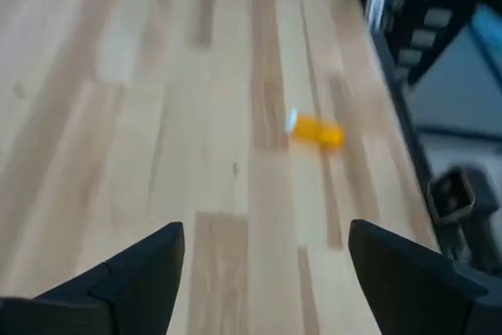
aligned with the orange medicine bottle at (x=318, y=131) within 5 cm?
No

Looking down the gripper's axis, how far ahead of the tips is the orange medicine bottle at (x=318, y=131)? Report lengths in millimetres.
Approximately 238 mm

